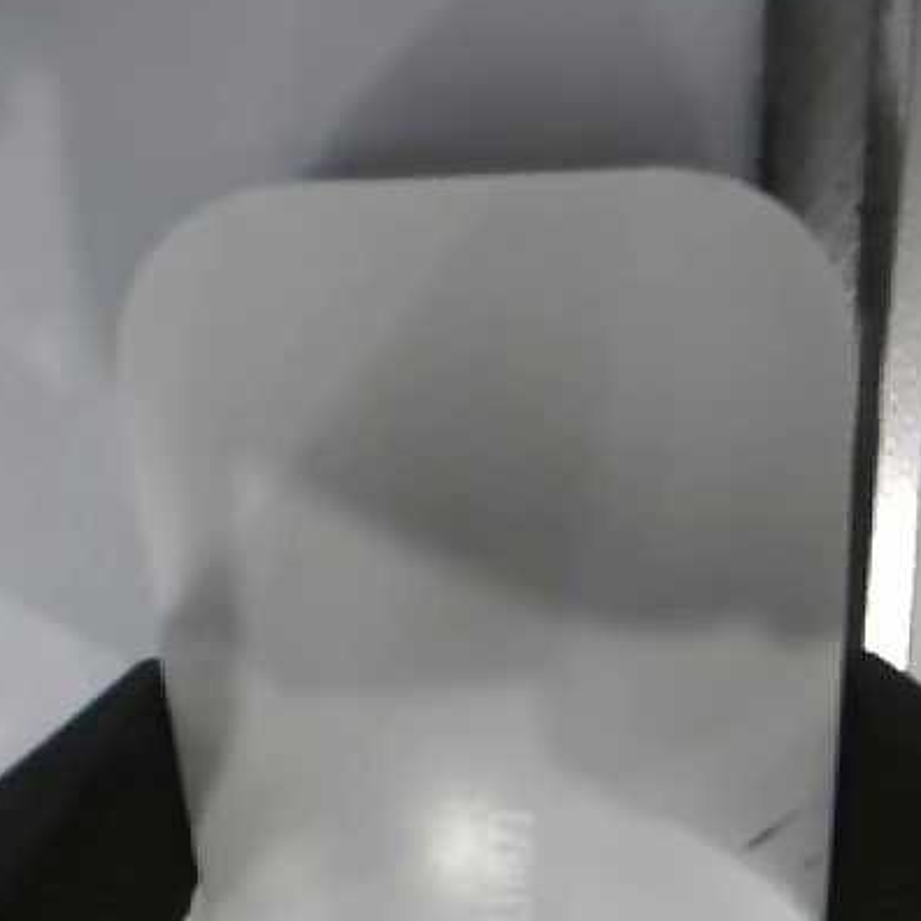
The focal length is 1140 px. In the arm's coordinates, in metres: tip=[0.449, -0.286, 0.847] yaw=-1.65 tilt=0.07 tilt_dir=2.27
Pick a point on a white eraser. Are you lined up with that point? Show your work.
White eraser: pixel (496, 647)
Spot straight below the gripper: (501, 727)
Gap right in the picture ≈ 0.001 m
Gap up in the picture ≈ 0.017 m
Picture right, in the arm's axes = (cos(yaw), sin(yaw)) = (cos(-1.65), sin(-1.65)) = (-0.079, -0.997)
Picture up, in the arm's axes = (-sin(yaw), cos(yaw)) = (0.997, -0.079)
Move = gap right × picture right + gap up × picture up = 0.001 × (-0.079, -0.997) + 0.017 × (0.997, -0.079) = (0.017, -0.002) m
Target = tip + move = (0.449, -0.286) + (0.017, -0.002) = (0.466, -0.288) m
Distance to move = √(0.017² + (-0.002)²) = 0.017 m
Lined up (within 0.02 m)? 0.017 < 0.02, so yes
